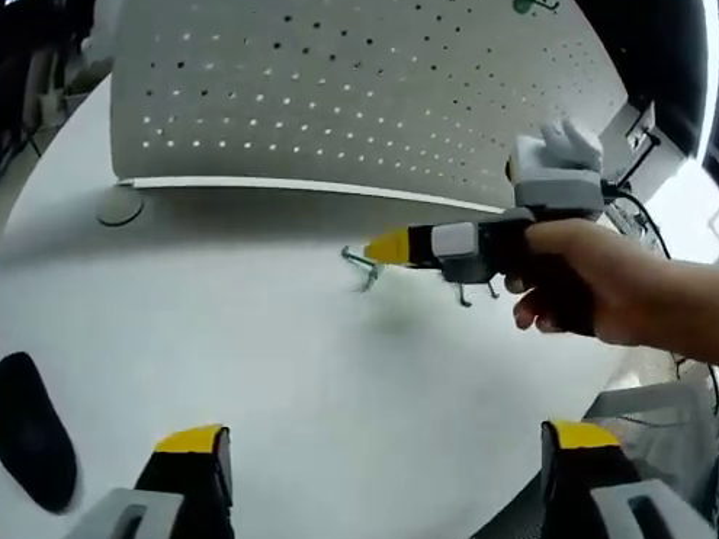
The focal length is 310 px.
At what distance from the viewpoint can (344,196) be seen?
1.186 feet

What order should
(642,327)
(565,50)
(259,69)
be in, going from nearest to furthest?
(642,327) < (259,69) < (565,50)

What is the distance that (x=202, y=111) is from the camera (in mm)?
220

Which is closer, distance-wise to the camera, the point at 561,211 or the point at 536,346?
the point at 561,211

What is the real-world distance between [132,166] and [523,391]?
1.497ft

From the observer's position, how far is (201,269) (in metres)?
0.224

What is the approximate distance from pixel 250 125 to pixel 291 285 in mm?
155

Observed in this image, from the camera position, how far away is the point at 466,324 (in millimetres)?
302

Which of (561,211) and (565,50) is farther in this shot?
(565,50)

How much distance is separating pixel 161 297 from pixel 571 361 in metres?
0.475

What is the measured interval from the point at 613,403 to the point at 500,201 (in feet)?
1.297

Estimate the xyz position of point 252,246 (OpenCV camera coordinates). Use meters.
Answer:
(-0.095, -0.021, 0.261)

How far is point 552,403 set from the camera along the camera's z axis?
27.3 cm

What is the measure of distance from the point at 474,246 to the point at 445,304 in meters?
0.133

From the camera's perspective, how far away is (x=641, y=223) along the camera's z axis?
7.974ft

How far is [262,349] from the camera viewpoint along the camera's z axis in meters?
0.205

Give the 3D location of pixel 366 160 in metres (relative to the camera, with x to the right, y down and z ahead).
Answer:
(0.007, -0.126, 0.340)

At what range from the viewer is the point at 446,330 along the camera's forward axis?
284 mm

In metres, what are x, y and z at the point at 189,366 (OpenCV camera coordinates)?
(-0.114, 0.063, 0.174)

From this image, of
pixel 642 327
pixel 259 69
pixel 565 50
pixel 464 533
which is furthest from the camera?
pixel 565 50

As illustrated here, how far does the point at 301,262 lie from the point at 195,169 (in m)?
0.147

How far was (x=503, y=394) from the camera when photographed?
0.257 m

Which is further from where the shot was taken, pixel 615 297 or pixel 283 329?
pixel 283 329
